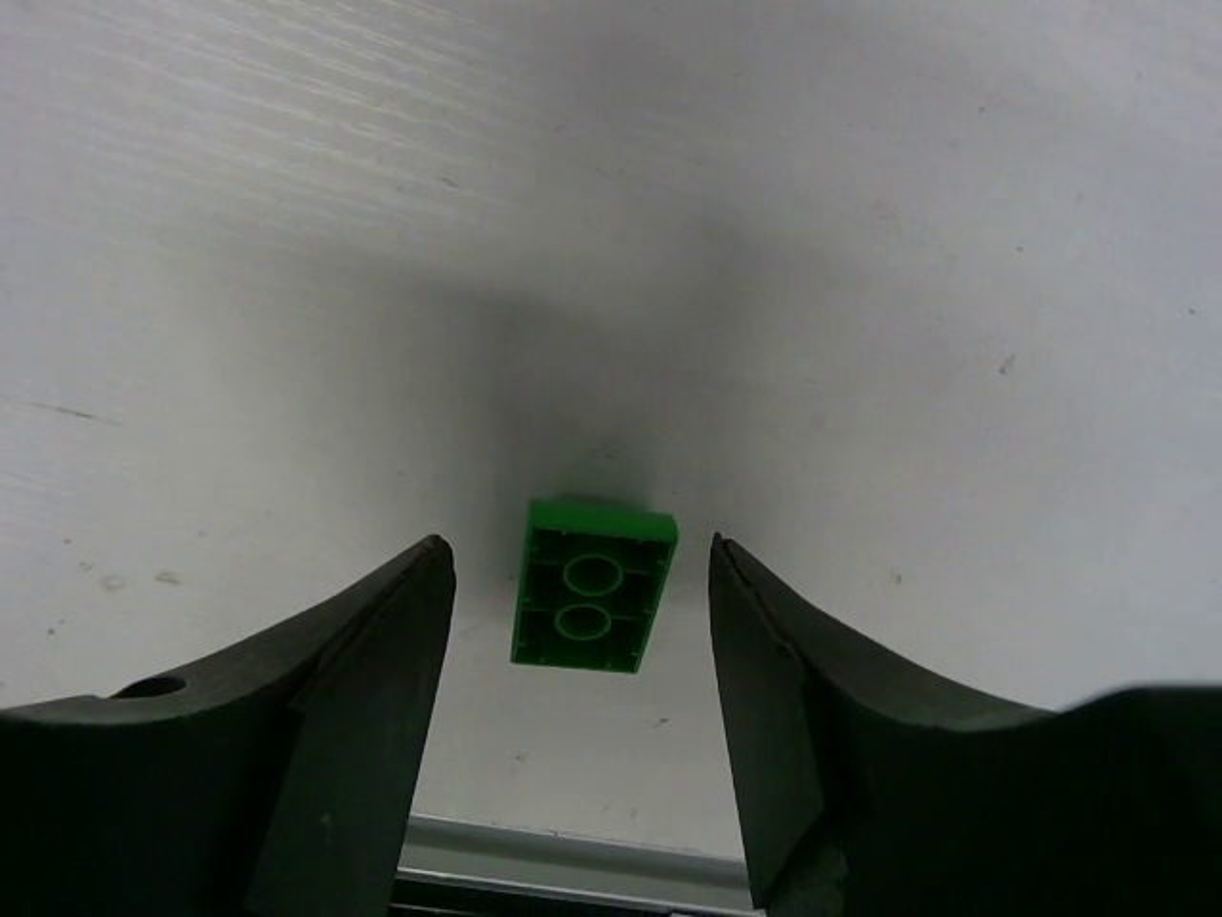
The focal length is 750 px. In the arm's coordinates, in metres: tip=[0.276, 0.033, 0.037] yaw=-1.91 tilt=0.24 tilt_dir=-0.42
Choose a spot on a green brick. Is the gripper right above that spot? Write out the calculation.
Green brick: pixel (596, 564)
Going straight down, the gripper lands at: (580, 522)
Gap right in the image ≈ 0.003 m
Gap up in the image ≈ -0.015 m
Image right, in the arm's axes = (cos(yaw), sin(yaw)) = (cos(-1.91), sin(-1.91)) = (-0.333, -0.943)
Image up, in the arm's axes = (-sin(yaw), cos(yaw)) = (0.943, -0.333)
Move = gap right × image right + gap up × image up = 0.003 × (-0.333, -0.943) + (-0.015) × (0.943, -0.333) = (-0.015, 0.002) m
Goal = tip + move = (0.276, 0.033) + (-0.015, 0.002) = (0.261, 0.035) m
Length of the move = √((-0.015)² + 0.002²) = 0.015 m
Lined up (within 0.02 m)? 0.015 < 0.02, so yes
